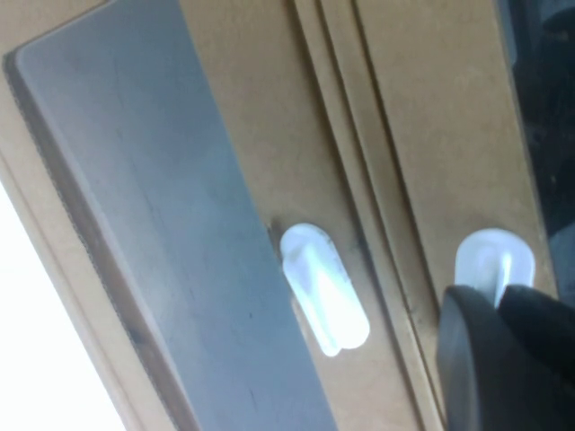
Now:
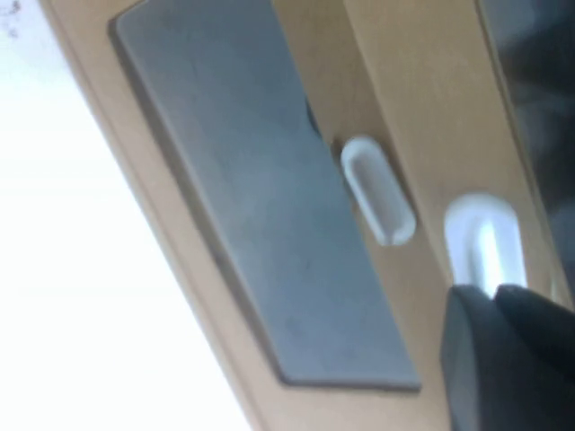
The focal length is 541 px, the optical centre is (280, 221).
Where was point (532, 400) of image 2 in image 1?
on the gripper
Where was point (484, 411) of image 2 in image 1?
on the gripper
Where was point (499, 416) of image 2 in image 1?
on the gripper
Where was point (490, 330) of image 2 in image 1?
on the gripper
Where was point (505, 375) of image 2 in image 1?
on the gripper
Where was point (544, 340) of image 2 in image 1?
on the gripper
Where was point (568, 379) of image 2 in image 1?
on the gripper
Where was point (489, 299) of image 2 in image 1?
on the gripper
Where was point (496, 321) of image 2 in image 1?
on the gripper
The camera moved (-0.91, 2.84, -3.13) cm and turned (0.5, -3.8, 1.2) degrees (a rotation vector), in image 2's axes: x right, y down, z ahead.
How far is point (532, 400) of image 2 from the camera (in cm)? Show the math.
In image 1: it moves with the camera, so can't triangulate
Estimated depth ~ 7.1 cm
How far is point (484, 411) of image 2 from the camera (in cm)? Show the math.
In image 1: it moves with the camera, so can't triangulate
Estimated depth ~ 7.0 cm
